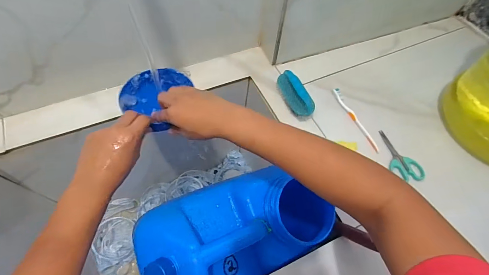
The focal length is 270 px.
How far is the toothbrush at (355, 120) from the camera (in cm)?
60.2
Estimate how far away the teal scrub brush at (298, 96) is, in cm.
61.1
